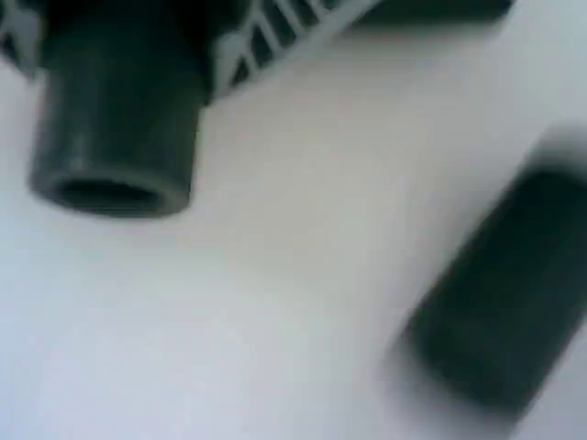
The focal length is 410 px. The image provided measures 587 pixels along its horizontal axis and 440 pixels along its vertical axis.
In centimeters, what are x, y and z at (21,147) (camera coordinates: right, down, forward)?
(-9.7, -2.5, 14.2)

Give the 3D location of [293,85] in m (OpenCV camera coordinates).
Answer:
(-0.003, -0.042, 0.129)

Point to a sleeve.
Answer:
(113, 128)

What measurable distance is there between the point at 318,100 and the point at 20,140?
103 millimetres

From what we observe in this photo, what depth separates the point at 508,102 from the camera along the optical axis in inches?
4.93

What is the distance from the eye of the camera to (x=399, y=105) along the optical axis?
0.128m

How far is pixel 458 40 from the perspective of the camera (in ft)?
0.400

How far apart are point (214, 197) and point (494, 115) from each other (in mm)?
93

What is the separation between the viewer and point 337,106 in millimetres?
130

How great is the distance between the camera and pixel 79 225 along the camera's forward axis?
14.8 centimetres

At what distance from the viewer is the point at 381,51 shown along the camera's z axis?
0.125m

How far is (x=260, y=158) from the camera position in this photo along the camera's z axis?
136mm

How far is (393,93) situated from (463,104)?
21 mm

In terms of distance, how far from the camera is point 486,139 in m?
0.128
